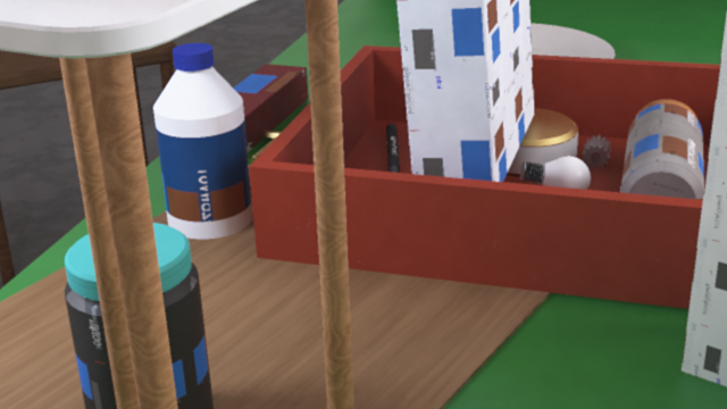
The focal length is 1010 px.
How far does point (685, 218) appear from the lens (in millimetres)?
651

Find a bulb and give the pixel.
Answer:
[558, 173]

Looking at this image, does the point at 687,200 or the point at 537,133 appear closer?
the point at 687,200

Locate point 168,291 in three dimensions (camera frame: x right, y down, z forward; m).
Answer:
(-0.099, 0.044, 0.513)

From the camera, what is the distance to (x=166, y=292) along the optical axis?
512 mm

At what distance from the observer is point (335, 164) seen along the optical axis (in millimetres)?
385

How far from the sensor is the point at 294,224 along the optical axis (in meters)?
0.737

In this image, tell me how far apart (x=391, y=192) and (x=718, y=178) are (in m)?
0.228

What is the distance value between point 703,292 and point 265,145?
463 millimetres

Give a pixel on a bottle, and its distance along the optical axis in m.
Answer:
(202, 148), 0.756 m

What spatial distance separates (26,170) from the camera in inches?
103.75

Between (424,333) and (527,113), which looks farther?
(527,113)

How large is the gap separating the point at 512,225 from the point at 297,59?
58.0 centimetres

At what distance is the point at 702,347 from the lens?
1.980 feet

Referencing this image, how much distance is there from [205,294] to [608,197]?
28.5 cm

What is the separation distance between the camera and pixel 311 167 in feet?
2.367

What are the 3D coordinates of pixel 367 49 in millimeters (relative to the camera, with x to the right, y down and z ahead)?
(4, -150, 972)

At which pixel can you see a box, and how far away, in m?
(467, 48), 0.684 m

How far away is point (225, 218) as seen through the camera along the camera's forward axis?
78.6cm

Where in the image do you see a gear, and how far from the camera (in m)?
[596, 152], 0.894 m
